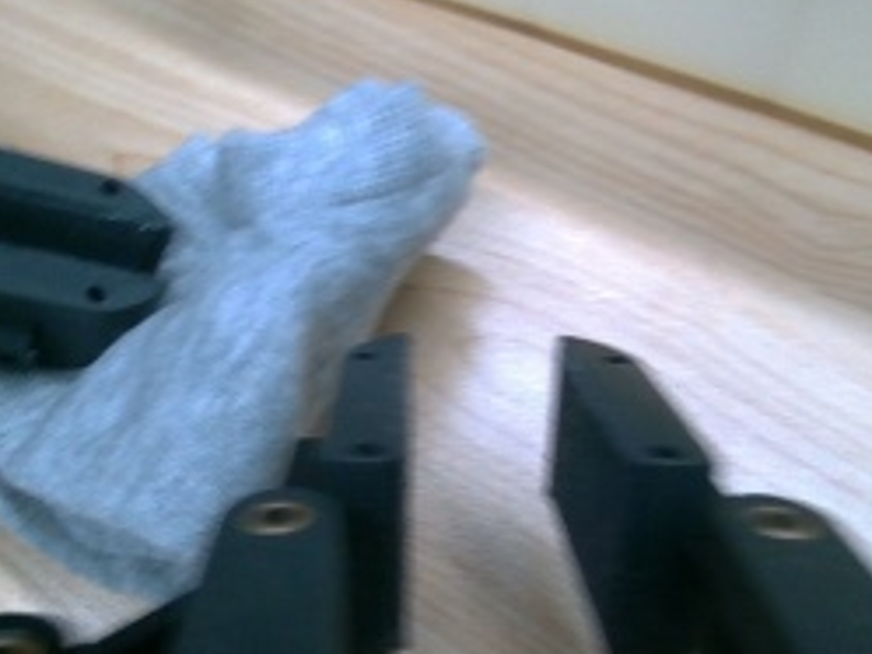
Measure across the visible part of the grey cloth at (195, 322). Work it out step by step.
Physical span ≈ 9.3 cm
Endpoints: (20, 533), (394, 84)
Apparent span = √((394 - 20)² + (533 - 84)²) = 584 px
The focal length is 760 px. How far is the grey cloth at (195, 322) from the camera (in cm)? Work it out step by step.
Distance from the camera = focal length × physical span / apparent span = 760 × 9.3 / 584 = 12.1 cm
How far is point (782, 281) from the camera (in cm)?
14.3
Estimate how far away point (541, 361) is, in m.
0.140
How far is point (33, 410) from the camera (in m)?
0.121
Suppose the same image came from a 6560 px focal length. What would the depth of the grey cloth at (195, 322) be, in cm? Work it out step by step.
Distance from the camera = focal length × physical span / apparent span = 6560 × 9.3 / 584 = 104.5 cm
